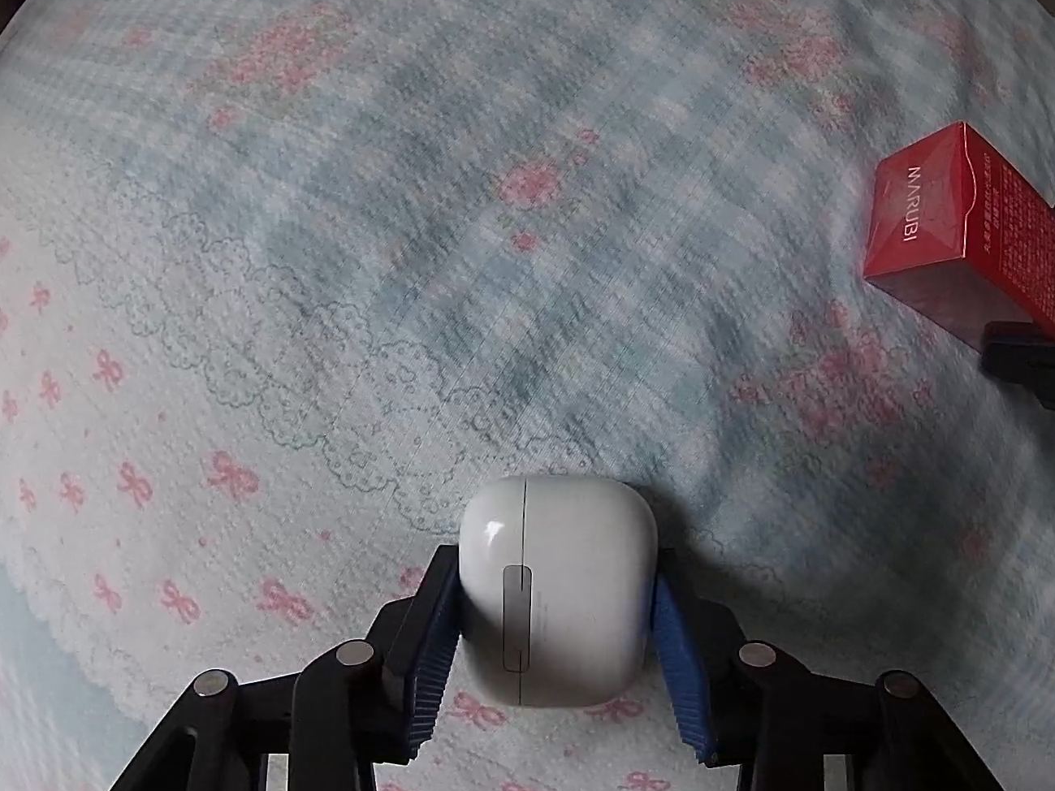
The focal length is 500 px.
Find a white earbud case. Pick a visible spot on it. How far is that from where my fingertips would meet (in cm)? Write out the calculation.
Where the fingertips would meet: pixel (555, 578), depth ≈ 13.1 cm
White earbud case: pixel (558, 591), depth ≈ 10.4 cm
Forward = object depth − fingertip depth = 10.4 − 13.1 = -2.7 cm
Right of the fingertips ≈ 0.1 cm
Down from the fingertips ≈ -0.4 cm
Straight-line distance = √(forward² + right² + down²) = √((-2.7)² + 0.1² + (-0.4)²) = 2.7 cm
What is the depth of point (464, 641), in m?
0.108
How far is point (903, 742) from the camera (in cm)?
5.3
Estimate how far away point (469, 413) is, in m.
0.111
